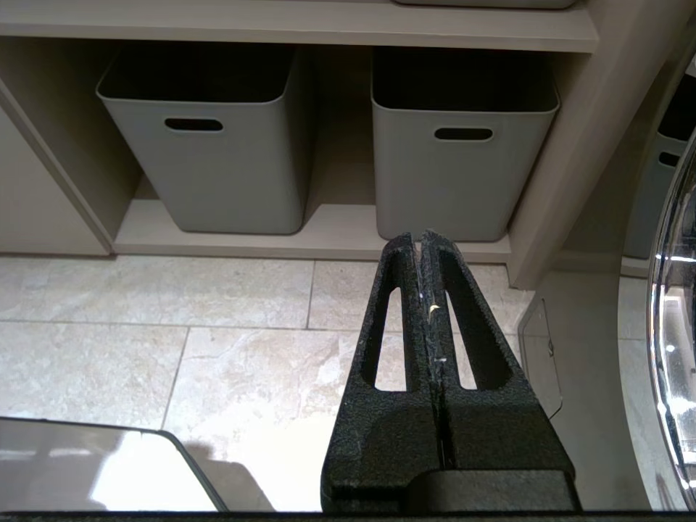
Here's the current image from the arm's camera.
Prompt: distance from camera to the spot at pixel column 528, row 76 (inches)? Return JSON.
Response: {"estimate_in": 26.9}

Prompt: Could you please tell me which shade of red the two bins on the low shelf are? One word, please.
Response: Grey

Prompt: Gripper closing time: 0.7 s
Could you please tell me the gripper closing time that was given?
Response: 0.7 s

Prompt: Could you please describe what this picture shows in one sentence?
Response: A black two-fingered gripper points down towards a pale tiled floor, with two grey bins sitting side by side on a low shelf and a shiny rounded appliance-like object at the right edge.

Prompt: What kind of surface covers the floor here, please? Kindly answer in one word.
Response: Tiles

